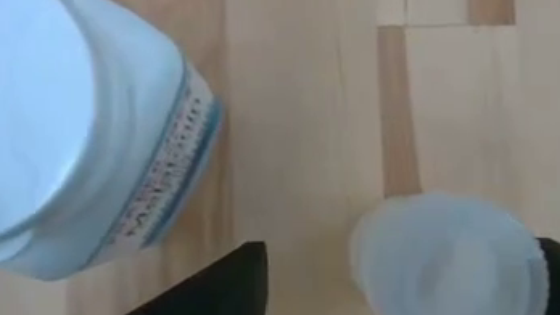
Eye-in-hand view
Prompt: If I'm looking through this camera, how far away is the point at column 41, row 272? Tell me briefly.
Response: 0.090 m, roughly.

Prompt: For this image, is the camera closer to the point at column 287, row 293 or not, when compared with the point at column 71, row 225?
Response: no

Prompt: the depth at the point at column 139, row 219? Tell me briefly.
Response: Depth: 0.108 m.

Prompt: When you look at this picture and think about how far things are from the camera, which would you say is nearer, the point at column 58, row 274 or the point at column 539, row 126? Answer in a sentence.
Response: Pretty sure it's the point at column 58, row 274.

Prompt: Please estimate how far the point at column 71, row 225 lies from the point at column 58, row 274. Tell me briefly.
Response: Somewhere around 0.018 m.

Prompt: What's the length of the vector from the point at column 287, row 293 to the point at column 539, row 126? Tell me briefly.
Response: Best guess: 0.091 m.

Prompt: Depth reading at the point at column 197, row 108? Answer in a sentence.
Response: The camera is 0.113 m from the point at column 197, row 108.

